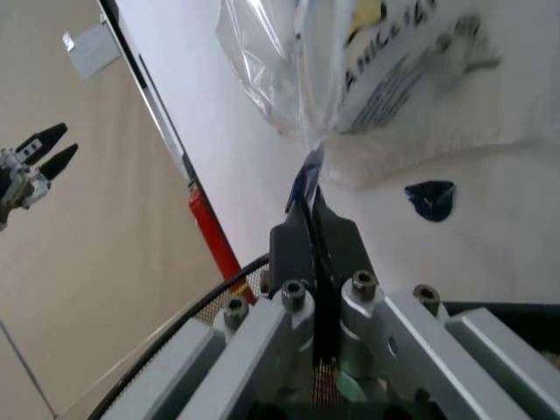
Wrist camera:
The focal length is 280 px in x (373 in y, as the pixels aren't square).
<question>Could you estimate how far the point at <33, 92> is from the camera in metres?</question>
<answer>1.83 m or so.</answer>
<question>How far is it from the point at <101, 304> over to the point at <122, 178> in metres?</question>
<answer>0.67 m or so.</answer>
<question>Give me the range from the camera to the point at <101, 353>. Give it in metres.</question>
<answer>1.95 m or so.</answer>
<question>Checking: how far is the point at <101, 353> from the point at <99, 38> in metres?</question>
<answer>Around 1.65 m.</answer>
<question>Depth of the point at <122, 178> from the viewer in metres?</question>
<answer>Close to 2.02 m.</answer>
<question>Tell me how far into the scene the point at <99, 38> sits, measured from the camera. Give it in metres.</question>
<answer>1.99 m from the camera.</answer>
